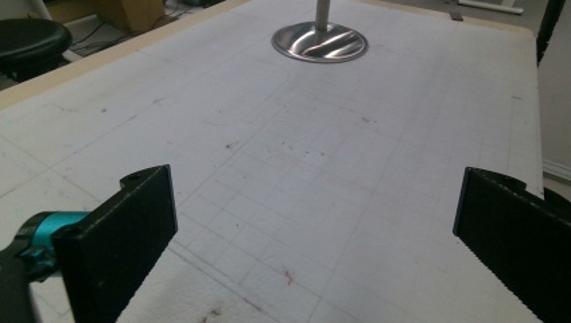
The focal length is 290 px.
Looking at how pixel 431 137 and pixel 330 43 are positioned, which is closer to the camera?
pixel 431 137

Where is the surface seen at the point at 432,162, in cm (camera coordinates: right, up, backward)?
(13.7, 0.0, -27.1)

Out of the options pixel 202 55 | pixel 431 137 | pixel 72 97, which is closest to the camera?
pixel 431 137

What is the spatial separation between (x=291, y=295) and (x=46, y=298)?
149 mm

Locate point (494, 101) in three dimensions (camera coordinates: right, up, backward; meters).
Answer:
(0.252, 0.072, -0.349)

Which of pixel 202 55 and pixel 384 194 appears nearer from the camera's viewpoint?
pixel 384 194

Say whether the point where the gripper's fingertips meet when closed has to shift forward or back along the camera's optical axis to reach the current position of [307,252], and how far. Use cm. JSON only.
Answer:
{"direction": "forward", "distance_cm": 9.0}

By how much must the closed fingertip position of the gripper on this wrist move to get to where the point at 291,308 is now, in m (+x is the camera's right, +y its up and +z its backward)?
(-0.006, -0.082, -0.063)

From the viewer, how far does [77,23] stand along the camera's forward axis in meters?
2.00

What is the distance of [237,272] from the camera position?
192 millimetres

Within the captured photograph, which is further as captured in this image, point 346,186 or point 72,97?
point 72,97

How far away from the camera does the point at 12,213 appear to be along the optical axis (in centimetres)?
22.0

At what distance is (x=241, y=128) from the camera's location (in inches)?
11.82

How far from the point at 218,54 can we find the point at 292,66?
111 mm

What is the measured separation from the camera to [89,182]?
0.24 m

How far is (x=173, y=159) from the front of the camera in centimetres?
26.6

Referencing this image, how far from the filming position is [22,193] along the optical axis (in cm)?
23.4

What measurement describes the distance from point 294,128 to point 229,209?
11.5 cm

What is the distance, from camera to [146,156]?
0.27 meters

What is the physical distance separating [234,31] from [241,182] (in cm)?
33.2

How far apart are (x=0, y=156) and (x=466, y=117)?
465mm

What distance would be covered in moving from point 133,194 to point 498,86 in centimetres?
44.6

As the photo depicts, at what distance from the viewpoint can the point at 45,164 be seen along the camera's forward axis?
0.26 metres

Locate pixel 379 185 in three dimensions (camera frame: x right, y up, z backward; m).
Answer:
(0.080, -0.020, -0.250)

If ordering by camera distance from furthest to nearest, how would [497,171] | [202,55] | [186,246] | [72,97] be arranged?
[202,55]
[72,97]
[497,171]
[186,246]

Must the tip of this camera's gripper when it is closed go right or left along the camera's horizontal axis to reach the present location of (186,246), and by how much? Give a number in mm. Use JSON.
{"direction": "left", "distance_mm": 79}

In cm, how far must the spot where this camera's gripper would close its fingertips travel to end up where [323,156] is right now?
16.2
